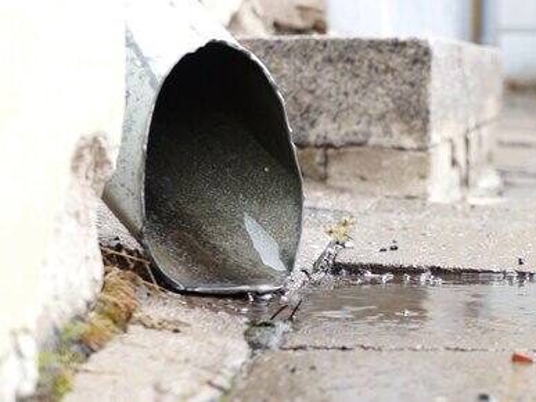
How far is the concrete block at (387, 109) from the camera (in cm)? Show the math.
Edge pixels: (243, 44), (499, 52)
Real size: about 23.6 cm
Size in the image = sqrt((499 - 243)^2 + (52 - 44)^2) = 256 px
Focal length: about 2910 px
Distance = focal length * real size / size in the image = 2910 * 23.6 / 256 = 268.3 cm
